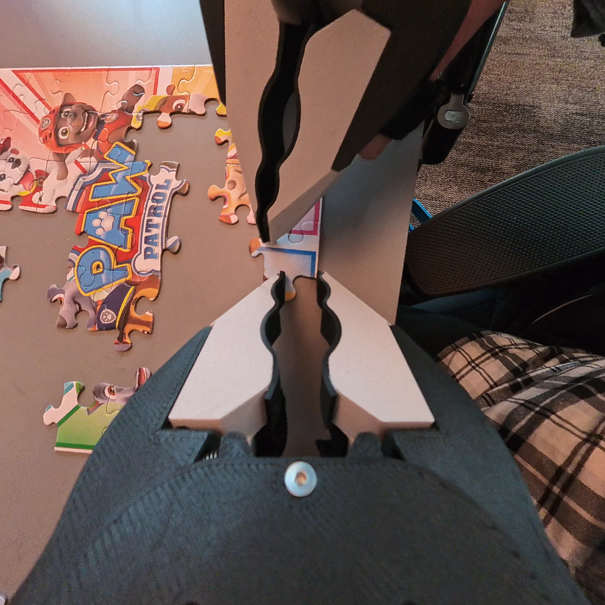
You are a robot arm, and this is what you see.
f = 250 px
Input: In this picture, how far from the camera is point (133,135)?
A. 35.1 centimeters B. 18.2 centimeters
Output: B. 18.2 centimeters
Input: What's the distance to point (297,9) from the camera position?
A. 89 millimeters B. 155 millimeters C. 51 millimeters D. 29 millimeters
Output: A. 89 millimeters
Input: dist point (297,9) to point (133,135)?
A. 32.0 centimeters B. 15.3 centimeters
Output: B. 15.3 centimeters
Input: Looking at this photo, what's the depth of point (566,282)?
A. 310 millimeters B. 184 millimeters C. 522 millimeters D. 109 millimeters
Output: A. 310 millimeters
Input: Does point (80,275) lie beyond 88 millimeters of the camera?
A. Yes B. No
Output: A. Yes
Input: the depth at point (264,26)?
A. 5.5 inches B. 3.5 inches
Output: B. 3.5 inches
